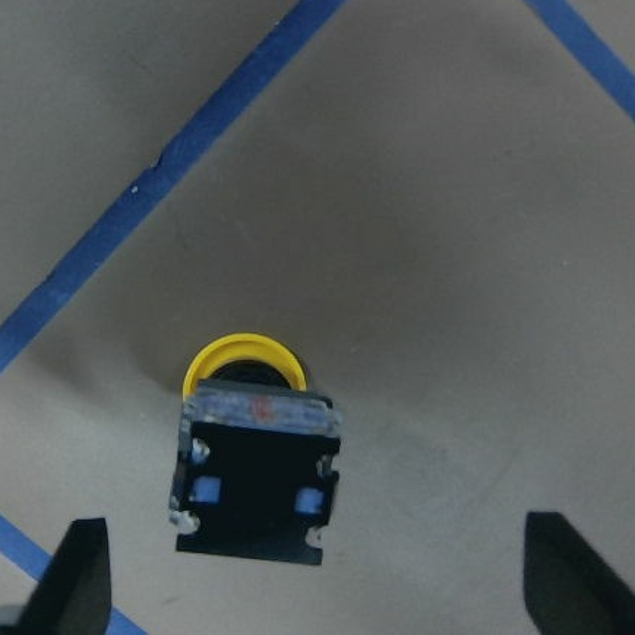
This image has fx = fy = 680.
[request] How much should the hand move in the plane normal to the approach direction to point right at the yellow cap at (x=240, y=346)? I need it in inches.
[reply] You'd move 0.7 in left and 1.3 in up.
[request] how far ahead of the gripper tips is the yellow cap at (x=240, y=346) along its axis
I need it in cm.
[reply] About 5.6 cm.
